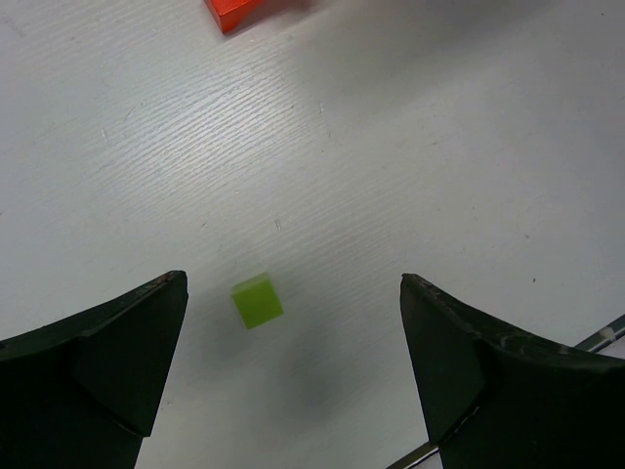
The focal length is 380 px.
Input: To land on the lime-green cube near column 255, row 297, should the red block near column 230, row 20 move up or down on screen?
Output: down
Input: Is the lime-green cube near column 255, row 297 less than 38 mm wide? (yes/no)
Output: Yes
